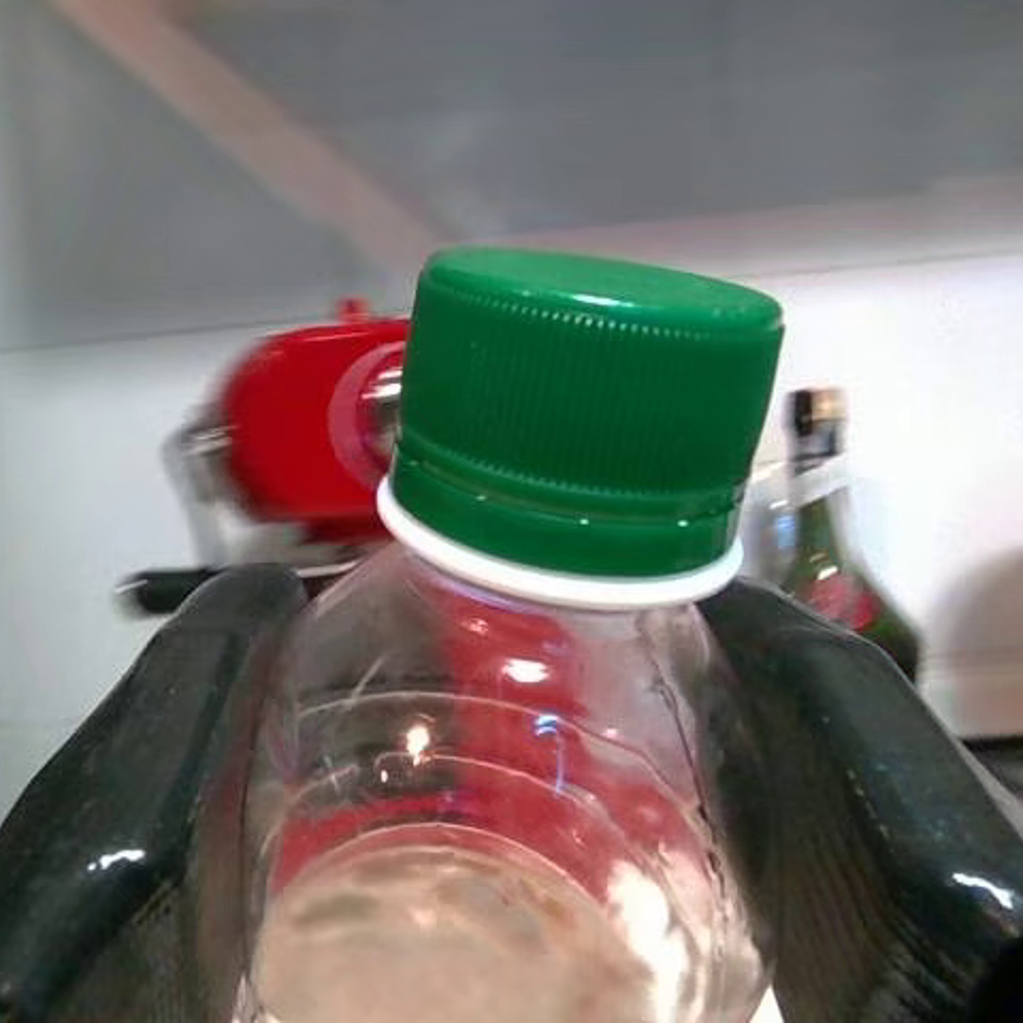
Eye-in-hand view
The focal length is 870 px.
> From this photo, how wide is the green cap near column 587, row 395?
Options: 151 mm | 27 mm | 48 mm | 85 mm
27 mm
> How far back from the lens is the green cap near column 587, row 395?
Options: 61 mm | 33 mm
61 mm
